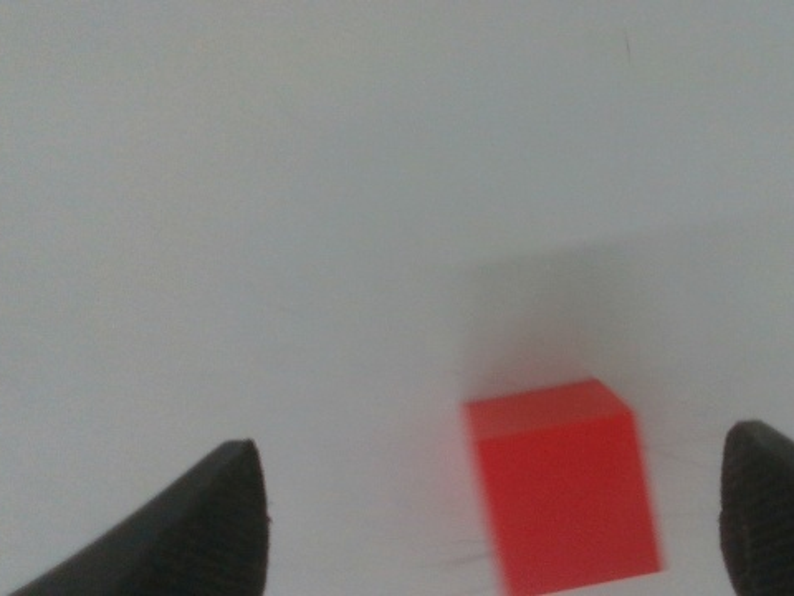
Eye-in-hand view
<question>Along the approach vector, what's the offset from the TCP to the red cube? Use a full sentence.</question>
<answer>The gripper's remaining advance to be level with the red cube is 0.069 m.</answer>
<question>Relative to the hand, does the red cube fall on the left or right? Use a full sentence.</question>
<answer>From the hand's current position, the red cube is to the right.</answer>
